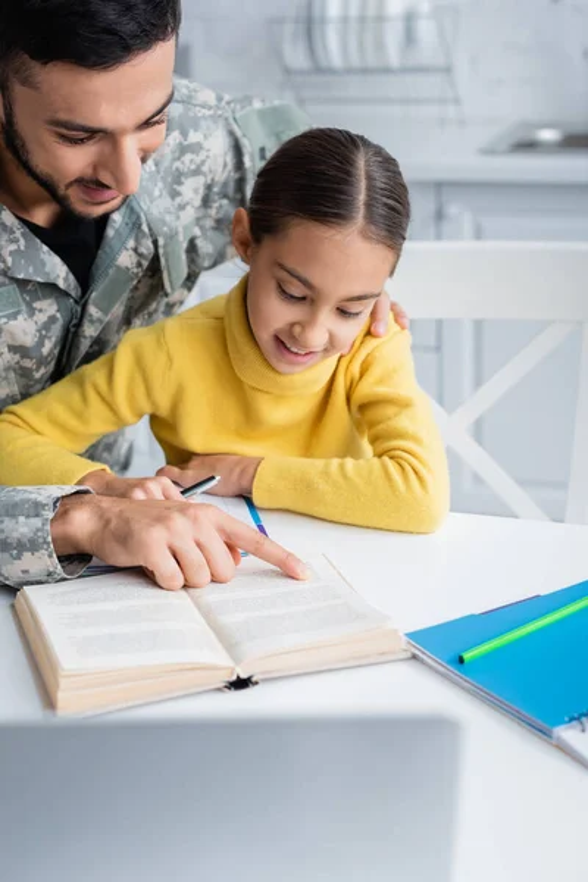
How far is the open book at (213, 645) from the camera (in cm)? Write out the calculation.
Endpoints: (36, 670), (381, 613)
Physical size: about 26.0 cm
Size in pixels = sqrt((381 - 36)^2 + (670 - 613)^2) = 350 px
Focal length: about 1960 px
Distance = focal length * physical size / size in pixels = 1960 * 26.0 / 350 = 145.6 cm
